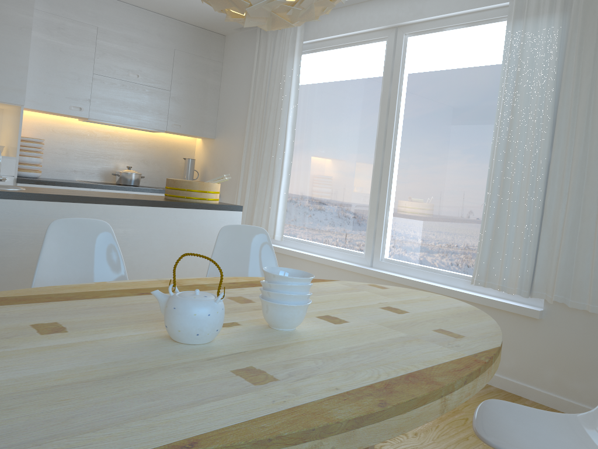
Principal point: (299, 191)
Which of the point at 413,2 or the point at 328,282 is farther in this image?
the point at 413,2

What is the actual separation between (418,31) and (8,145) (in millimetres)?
3556

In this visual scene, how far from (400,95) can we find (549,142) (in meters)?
1.30

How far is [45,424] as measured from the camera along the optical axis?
2.62 ft

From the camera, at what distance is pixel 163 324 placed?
138cm

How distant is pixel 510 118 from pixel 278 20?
220 centimetres

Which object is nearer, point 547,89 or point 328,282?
point 328,282

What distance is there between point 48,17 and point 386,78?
2968 millimetres

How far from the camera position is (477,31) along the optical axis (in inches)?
143

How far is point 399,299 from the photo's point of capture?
205 cm

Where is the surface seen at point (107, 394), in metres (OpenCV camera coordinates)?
(-0.34, 0.36, 0.92)

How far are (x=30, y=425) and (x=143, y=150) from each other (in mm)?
5062

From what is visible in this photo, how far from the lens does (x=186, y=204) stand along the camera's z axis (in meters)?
3.30

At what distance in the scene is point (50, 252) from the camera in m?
2.07

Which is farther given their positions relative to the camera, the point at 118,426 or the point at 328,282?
the point at 328,282

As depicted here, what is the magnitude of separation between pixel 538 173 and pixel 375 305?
171 centimetres

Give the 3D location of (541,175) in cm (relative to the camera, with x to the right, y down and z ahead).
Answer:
(143, -9, 304)

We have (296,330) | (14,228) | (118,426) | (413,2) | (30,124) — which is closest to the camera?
(118,426)

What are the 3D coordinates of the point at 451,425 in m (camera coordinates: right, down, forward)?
(0.78, 1.19, 2.63)

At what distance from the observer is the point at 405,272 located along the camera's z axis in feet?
12.7

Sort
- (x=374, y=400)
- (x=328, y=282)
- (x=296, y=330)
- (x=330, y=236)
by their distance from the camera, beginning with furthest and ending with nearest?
1. (x=330, y=236)
2. (x=328, y=282)
3. (x=296, y=330)
4. (x=374, y=400)

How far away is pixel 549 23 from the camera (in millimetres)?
3103

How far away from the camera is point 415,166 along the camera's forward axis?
3.92 meters
